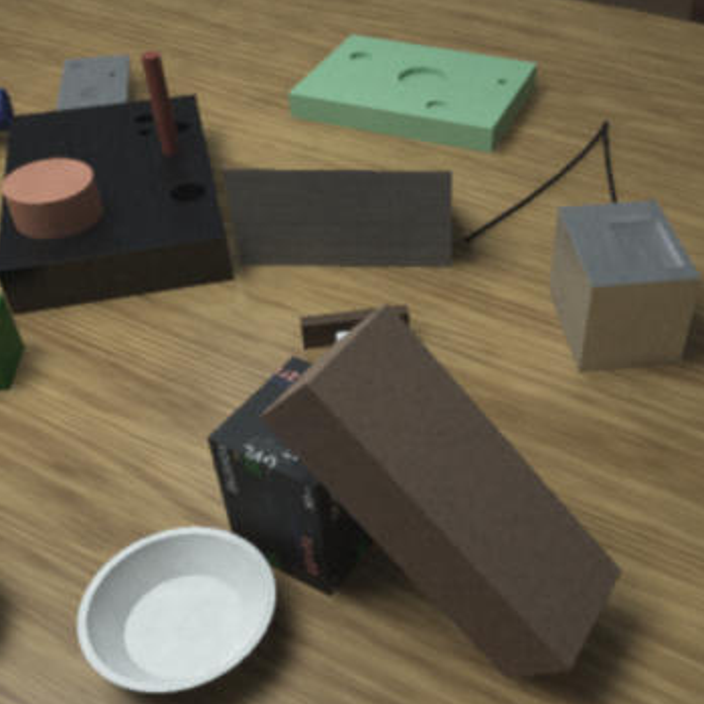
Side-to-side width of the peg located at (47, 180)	2 inches
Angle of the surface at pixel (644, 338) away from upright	0 deg
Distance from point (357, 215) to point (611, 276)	7 inches
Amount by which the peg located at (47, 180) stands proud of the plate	1 inch
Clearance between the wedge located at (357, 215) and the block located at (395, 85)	3 inches
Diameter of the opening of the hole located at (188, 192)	1 inch
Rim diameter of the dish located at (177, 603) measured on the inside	3 inches
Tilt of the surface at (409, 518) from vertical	0 deg
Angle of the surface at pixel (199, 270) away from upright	0 deg
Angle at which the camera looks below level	40 deg
